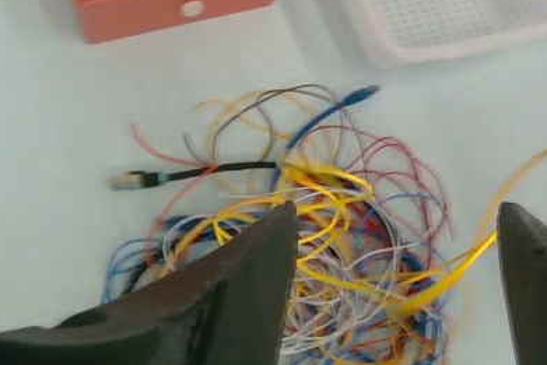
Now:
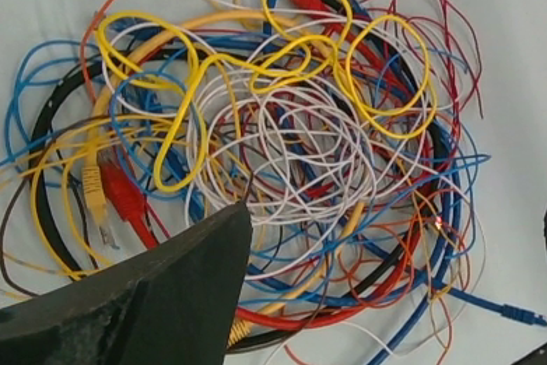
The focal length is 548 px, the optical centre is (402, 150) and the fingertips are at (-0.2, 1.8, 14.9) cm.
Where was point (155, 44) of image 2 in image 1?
[196, 231]
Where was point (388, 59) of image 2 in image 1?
[365, 213]
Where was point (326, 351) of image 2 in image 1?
out of view
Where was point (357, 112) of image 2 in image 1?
[344, 257]
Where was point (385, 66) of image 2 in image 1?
[361, 220]
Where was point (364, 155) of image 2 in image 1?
[351, 291]
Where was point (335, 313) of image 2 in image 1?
out of view
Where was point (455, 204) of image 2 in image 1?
[430, 319]
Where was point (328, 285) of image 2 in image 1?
out of view
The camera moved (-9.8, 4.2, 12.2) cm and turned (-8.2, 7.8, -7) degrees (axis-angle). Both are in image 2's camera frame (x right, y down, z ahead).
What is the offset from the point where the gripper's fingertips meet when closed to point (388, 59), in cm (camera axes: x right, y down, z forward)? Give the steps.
Same point in image 1: (365, 213)
Lens distortion: small
Without the rotation = (365, 213) rotated by (8.2, -7.8, 7) degrees = (287, 125)
Disparity in x = 287 - 388 = -101 px
Pixels from centre = 287 - 402 = -115 px
Depth = (focal length * move right - pixels from centre * move ahead) / disparity = (548 * (-9.8) - (-115) * 12.2) / (-101) = (-5370.4 - (-1403)) / (-101) = -3967.4 / (-101) = 39.3 cm
Right of the camera = (x - centre x) * depth / focal length = (388 - 402) * 39.3 / 548 = -1.0 cm
Down from the camera = (y - centre y) * depth / focal length = (59 - 150) * 39.3 / 548 = -6.5 cm
Offset = (right, down, depth) - fingertips = (-1.0, -6.5, 39.3) - (-0.2, 1.8, 14.9) = (-0.8, -8.3, 24.4) cm
Would closing now pinch that exact spot? no
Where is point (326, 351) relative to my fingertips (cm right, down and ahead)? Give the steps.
Same point in image 1: out of view, so can't triangulate
Depth by eye ~ 36.0 cm
Right of the camera = (x - centre x) * depth / focal length = (326 - 402) * 36.0 / 548 = -5.0 cm
Down from the camera = (y - centre y) * depth / focal length = (351 - 150) * 36.0 / 548 = 13.2 cm
Offset = (right, down, depth) - fingertips = (-5.0, 13.2, 36.0) - (-0.2, 1.8, 14.9) = (-4.8, 11.4, 21.1) cm
Would closing now pinch that exact spot? no
